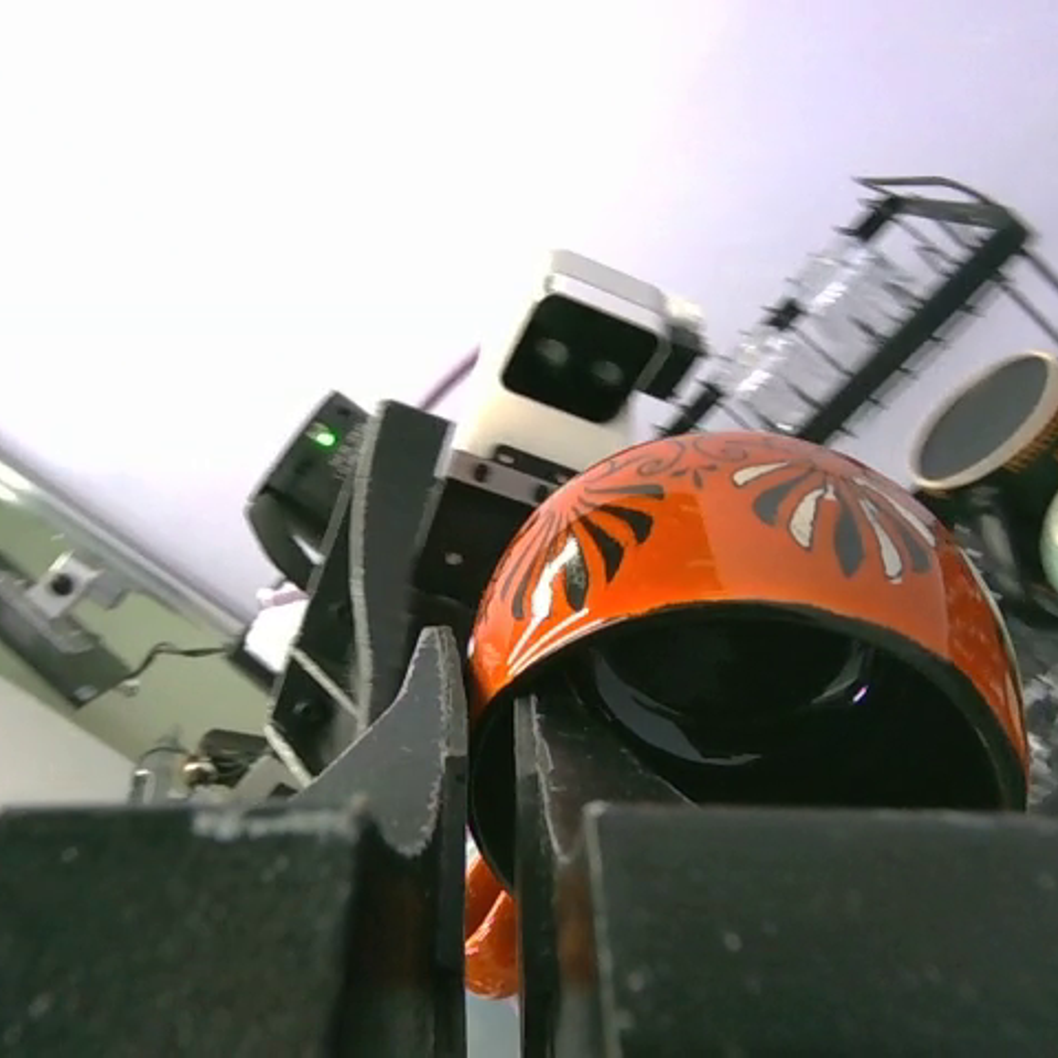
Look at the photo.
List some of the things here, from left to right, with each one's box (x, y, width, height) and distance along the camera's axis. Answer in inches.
- clear drinking glass: [730, 326, 103, 106], 19.1 in
- clear drinking glass: [796, 238, 125, 137], 18.7 in

